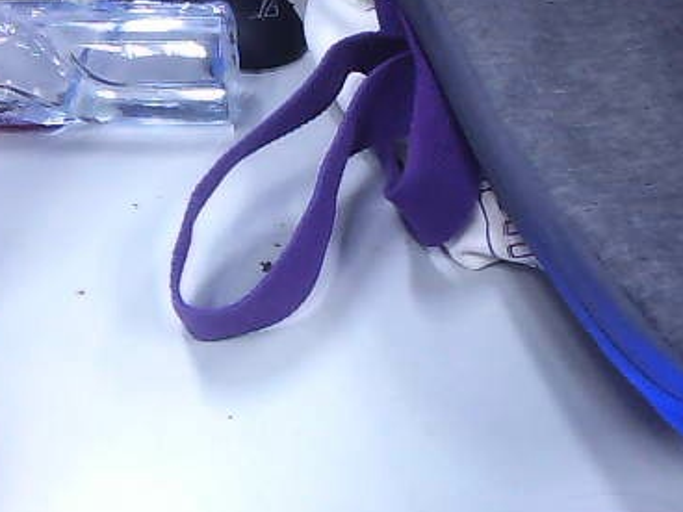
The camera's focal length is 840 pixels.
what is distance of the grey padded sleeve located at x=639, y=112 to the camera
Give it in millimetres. 274 millimetres
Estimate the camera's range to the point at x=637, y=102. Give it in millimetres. 277 millimetres
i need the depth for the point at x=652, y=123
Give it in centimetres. 27.0 centimetres
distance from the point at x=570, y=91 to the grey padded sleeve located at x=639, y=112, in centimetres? 2.3 centimetres
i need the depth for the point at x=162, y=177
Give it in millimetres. 377 millimetres
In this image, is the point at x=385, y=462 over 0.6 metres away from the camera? nope
